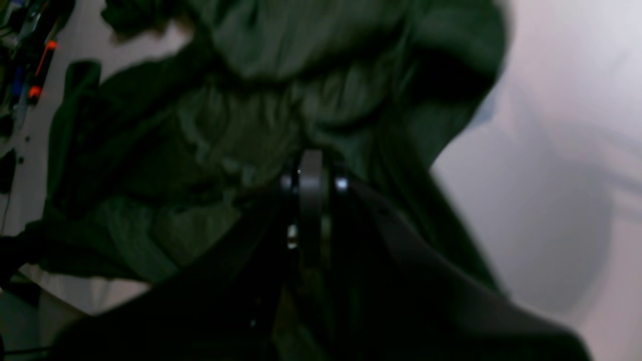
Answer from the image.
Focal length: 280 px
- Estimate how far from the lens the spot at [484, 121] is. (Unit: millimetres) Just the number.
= 134
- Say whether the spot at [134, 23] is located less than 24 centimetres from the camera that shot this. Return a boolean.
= false
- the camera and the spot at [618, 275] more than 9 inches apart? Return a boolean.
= false
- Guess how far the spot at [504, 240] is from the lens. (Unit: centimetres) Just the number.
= 12.6
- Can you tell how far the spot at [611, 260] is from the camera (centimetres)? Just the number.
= 10.9
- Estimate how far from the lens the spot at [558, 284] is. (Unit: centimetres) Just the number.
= 11.6
